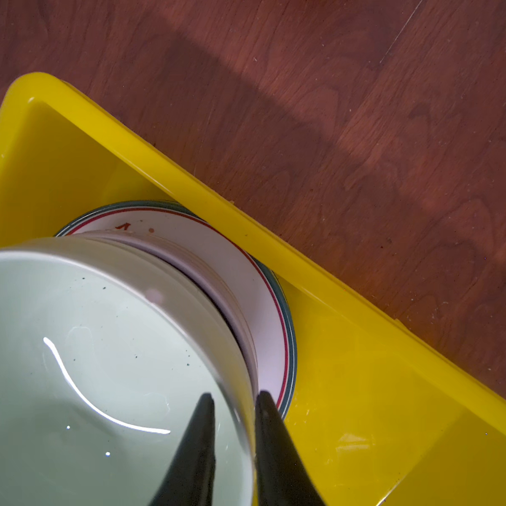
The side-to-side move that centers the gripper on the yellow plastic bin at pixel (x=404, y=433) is 14.4 centimeters right.
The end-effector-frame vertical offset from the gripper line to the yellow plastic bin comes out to 14.9 centimeters down.
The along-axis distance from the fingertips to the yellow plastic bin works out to 8.3 centimeters.
